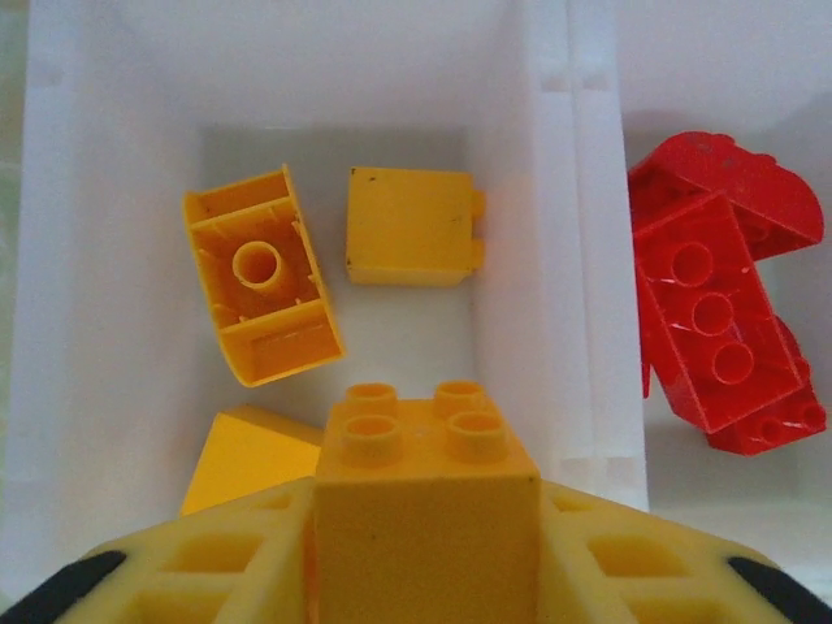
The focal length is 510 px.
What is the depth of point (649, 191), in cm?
16.9
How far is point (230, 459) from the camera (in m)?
0.15
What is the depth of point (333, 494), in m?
0.07
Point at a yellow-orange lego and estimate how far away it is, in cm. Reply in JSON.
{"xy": [258, 269], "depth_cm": 14.8}
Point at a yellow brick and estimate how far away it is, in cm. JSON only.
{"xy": [429, 484], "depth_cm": 6.9}
